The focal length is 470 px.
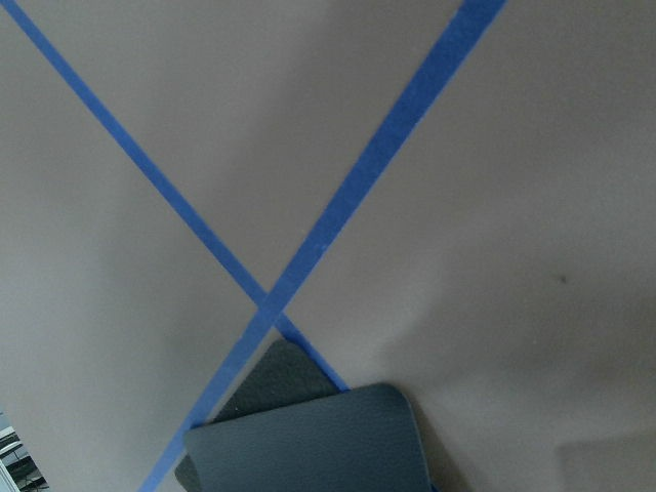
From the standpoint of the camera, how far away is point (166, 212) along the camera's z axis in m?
0.238

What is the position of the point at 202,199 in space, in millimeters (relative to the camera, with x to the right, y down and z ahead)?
(-58, -21, 219)

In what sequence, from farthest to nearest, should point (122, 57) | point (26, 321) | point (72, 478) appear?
1. point (72, 478)
2. point (26, 321)
3. point (122, 57)

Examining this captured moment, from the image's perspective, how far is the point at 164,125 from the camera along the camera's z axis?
220 millimetres

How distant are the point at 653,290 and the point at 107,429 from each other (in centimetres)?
35.8

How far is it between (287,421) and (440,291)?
0.104m

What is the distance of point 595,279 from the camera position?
0.436 feet

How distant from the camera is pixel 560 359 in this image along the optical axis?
0.474 ft

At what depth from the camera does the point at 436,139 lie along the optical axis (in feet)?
0.487

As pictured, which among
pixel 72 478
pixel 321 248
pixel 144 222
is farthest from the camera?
pixel 72 478

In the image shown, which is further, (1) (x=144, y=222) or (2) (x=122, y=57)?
(1) (x=144, y=222)

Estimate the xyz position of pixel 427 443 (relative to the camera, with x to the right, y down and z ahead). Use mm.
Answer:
(38, 77, 182)

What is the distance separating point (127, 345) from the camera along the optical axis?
0.973ft

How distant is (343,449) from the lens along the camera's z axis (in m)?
0.200

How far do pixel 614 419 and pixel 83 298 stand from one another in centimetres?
30.4

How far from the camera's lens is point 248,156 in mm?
195

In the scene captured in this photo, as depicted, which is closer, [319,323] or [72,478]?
[319,323]

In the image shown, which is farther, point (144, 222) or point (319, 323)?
point (144, 222)

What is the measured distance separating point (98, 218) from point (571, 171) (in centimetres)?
24.9

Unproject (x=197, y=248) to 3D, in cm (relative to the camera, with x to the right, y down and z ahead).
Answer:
(-6.4, 0.2, 23.1)

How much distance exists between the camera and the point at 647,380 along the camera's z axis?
5.21 inches

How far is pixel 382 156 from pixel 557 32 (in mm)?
61

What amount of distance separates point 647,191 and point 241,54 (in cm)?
14.4
